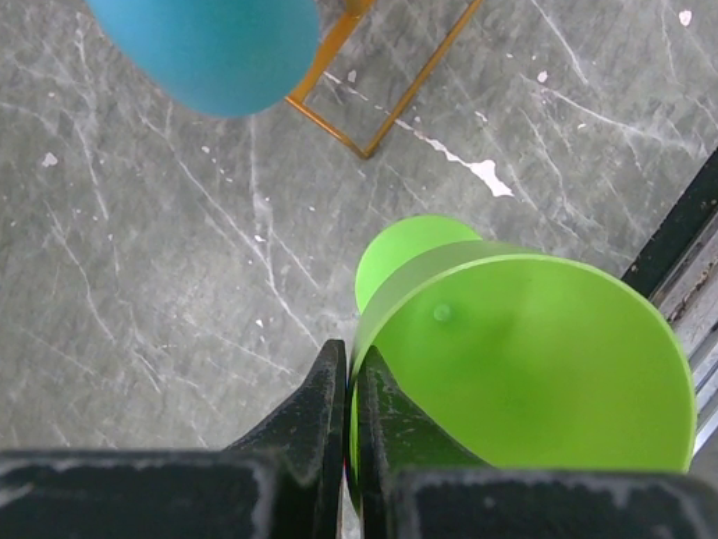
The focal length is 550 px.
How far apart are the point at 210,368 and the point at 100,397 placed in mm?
102

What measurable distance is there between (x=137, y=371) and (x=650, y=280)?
0.418 metres

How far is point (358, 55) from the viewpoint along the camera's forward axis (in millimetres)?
419

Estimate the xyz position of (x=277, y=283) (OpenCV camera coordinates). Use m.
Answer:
(-0.065, 0.011, 0.436)

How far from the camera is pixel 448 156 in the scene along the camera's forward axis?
41.6cm

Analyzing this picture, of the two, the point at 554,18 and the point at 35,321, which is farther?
the point at 35,321

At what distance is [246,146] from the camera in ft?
1.419

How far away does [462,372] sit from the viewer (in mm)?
186

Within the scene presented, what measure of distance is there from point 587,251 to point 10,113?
18.85 inches

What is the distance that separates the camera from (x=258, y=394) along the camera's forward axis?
0.442 meters

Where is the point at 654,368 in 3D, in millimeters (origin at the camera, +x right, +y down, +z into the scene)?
(72, 24, 131)

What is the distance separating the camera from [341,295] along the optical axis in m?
0.430

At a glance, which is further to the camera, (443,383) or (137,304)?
(137,304)

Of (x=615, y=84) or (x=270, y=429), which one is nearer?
(x=270, y=429)

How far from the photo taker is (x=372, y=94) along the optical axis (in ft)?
1.377

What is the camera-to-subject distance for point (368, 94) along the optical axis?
1.378 ft

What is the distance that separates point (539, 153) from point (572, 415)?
0.291 meters

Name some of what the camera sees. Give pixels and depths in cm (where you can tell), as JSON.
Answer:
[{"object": "wine glass rack", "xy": [356, 27]}, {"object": "grey table", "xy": [123, 294], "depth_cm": 45.0}, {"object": "green wine glass", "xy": [528, 364]}]
